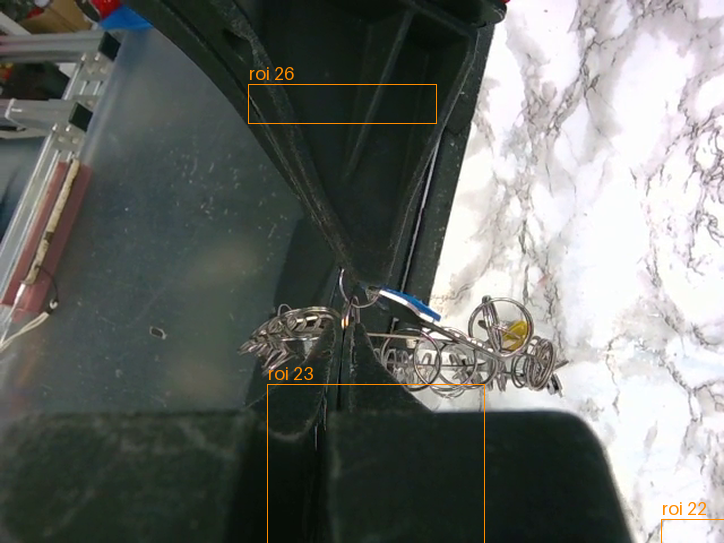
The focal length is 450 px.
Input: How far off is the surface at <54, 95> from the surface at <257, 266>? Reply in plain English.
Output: The direct distance between the surface at <257, 266> and the surface at <54, 95> works out to 50.1 cm.
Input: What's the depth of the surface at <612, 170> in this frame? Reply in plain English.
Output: In camera coordinates, the surface at <612, 170> has a depth of 37.2 cm.
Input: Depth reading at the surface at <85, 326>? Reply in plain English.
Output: Relative to the camera, the surface at <85, 326> sits at a depth of 52.9 cm.
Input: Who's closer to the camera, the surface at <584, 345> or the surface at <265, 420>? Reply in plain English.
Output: Between the surface at <584, 345> and the surface at <265, 420>, the lens is nearest to the surface at <265, 420>.
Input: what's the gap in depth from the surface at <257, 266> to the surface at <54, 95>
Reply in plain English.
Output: The depth gap between the surface at <257, 266> and the farther surface at <54, 95> is 21.2 cm.
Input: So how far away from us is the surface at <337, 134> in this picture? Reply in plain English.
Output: The surface at <337, 134> sits 12.2 cm from the camera.
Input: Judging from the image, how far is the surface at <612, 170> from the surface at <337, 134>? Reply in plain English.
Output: The direct distance between the surface at <612, 170> and the surface at <337, 134> works out to 33.4 cm.
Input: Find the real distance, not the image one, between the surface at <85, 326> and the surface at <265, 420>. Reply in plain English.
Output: Straight-line distance, the surface at <85, 326> to the surface at <265, 420>: 55.9 cm.
